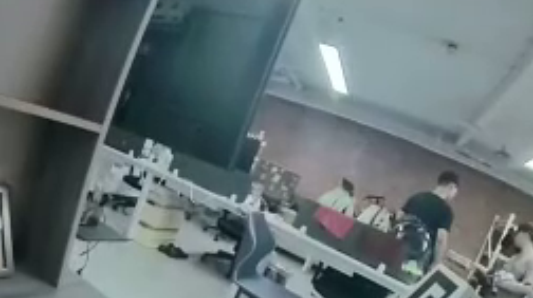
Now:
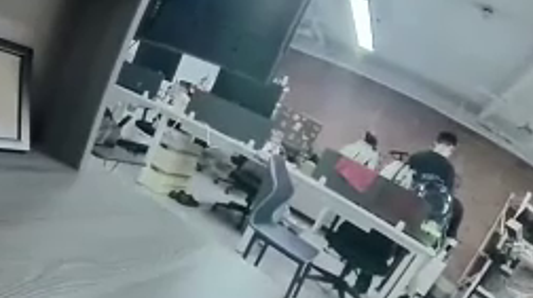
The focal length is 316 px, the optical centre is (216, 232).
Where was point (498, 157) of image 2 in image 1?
[479, 182]
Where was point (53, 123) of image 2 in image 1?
[33, 245]
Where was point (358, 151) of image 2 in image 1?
[335, 198]
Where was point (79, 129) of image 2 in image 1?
[55, 251]
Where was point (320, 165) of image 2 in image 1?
[300, 214]
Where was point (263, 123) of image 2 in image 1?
[243, 178]
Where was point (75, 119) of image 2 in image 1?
[51, 241]
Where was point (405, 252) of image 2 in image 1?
[388, 292]
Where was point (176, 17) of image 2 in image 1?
[144, 107]
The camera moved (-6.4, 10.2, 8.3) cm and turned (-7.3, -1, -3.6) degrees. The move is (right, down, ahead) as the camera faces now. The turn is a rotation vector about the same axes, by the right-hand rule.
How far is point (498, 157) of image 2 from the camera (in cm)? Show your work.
In image 1: (479, 182)
Lens distortion: too large to triangulate
Depth by eye: about 344.6 cm
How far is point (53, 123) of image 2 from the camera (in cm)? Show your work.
In image 1: (33, 245)
Lens distortion: too large to triangulate
Depth by eye: about 43.2 cm
